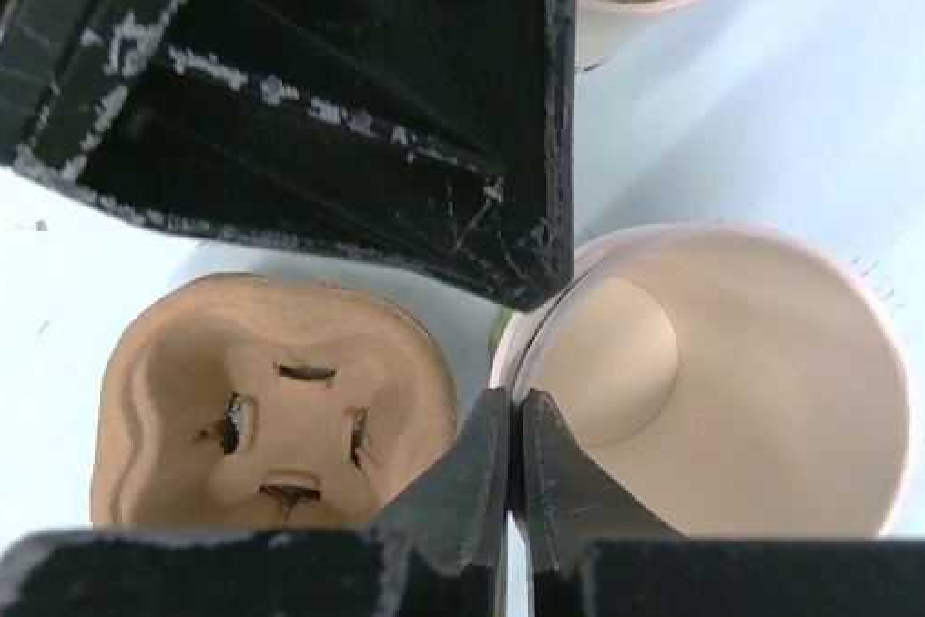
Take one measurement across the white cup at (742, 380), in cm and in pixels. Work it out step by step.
Real size ~ 8.7 cm
Edge pixels: (492, 380), (907, 380)
Size in the image = 907 - 492 = 415 px
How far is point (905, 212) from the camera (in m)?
0.30
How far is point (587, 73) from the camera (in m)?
0.28
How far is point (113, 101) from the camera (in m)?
0.07
